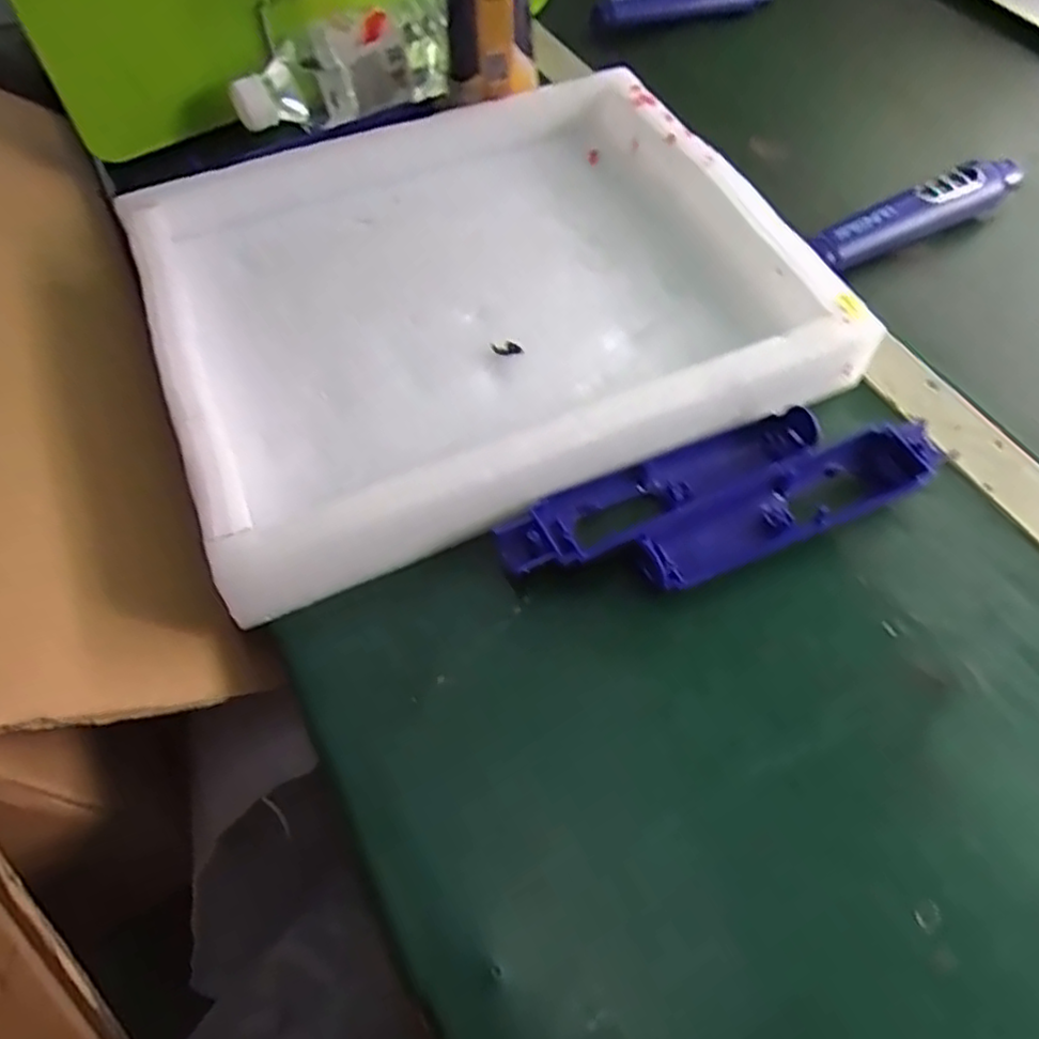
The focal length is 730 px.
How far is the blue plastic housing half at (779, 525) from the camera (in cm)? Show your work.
Edge pixels: (643, 564), (936, 444)
Real size ≈ 15.6 cm
Size in the image = √((936 - 643)² + (564 - 444)²) = 317 px
Distance = focal length × real size / size in the image = 730 × 15.6 / 317 = 35.9 cm
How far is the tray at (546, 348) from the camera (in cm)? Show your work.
Edge pixels: (188, 489), (869, 308)
Real size ≈ 40.7 cm
Size in the image = √((869 - 188)² + (489 - 308)²) = 705 px
Distance = focal length × real size / size in the image = 730 × 40.7 / 705 = 42.1 cm
